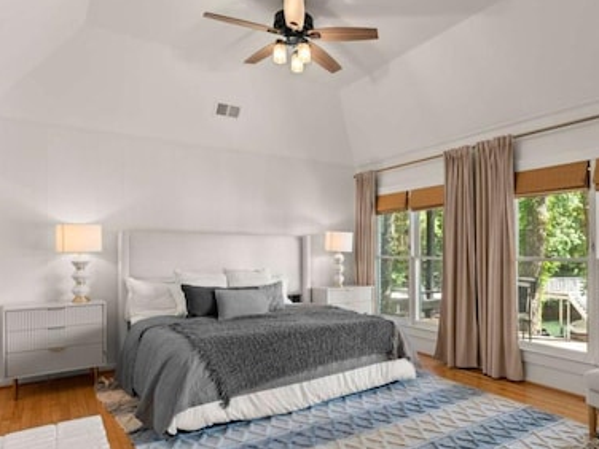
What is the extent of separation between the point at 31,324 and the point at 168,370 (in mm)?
1767

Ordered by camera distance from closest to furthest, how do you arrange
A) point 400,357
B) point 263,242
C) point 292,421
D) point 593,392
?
point 593,392, point 292,421, point 400,357, point 263,242

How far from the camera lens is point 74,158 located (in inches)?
196

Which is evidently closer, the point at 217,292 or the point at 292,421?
the point at 292,421

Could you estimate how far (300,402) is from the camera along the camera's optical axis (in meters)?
3.45

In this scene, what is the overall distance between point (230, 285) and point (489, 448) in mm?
3091

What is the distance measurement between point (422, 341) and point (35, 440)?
3.93 metres

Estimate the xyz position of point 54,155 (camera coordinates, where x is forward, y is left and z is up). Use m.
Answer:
(4.91, 2.28, 0.65)

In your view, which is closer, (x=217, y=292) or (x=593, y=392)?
(x=593, y=392)

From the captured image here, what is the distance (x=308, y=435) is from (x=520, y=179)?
2.95 m

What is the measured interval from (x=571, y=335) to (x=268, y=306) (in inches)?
111

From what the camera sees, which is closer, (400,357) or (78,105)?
(400,357)

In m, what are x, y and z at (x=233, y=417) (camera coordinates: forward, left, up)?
(3.23, 0.43, -1.34)

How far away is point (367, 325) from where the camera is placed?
3.81 metres

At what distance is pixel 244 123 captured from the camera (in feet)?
18.0

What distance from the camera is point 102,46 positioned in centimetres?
450

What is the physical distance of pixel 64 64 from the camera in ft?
15.0

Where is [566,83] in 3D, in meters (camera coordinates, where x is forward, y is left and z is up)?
(3.47, -2.19, 1.16)

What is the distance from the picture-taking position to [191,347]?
327 centimetres

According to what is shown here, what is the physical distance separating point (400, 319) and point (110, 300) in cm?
332

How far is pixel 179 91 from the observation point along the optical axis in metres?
4.99

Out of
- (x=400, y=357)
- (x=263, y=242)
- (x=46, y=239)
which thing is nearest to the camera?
(x=400, y=357)

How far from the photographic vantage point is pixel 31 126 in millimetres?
4828
